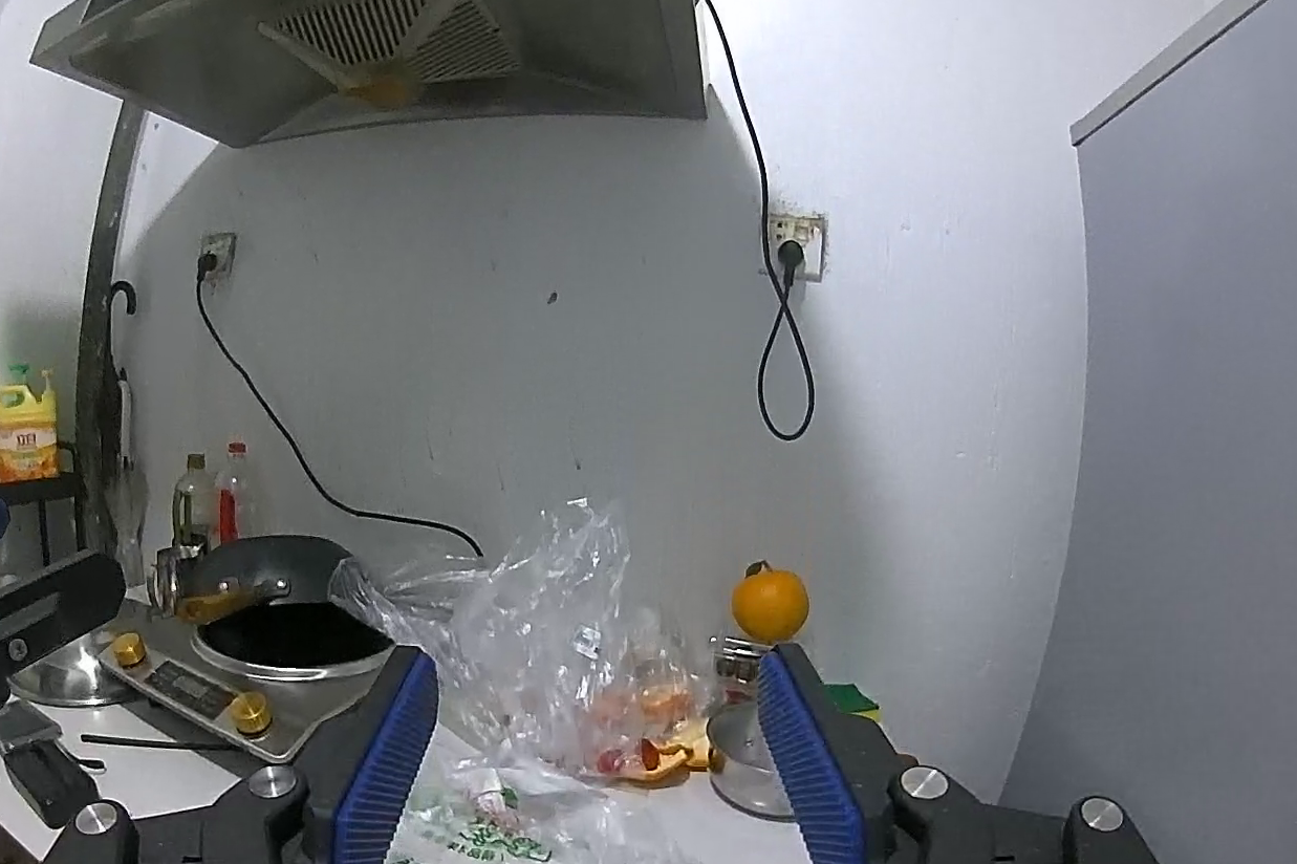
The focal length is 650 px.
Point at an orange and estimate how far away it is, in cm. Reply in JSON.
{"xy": [770, 604], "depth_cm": 74.3}
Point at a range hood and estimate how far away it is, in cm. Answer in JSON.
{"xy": [397, 9], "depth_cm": 61.8}
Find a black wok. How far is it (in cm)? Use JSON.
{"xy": [282, 628], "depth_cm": 67.4}
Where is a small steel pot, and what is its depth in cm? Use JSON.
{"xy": [749, 770], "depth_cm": 57.3}
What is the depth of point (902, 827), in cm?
7.2
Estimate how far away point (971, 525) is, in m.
0.806
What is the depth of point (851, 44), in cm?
77.3
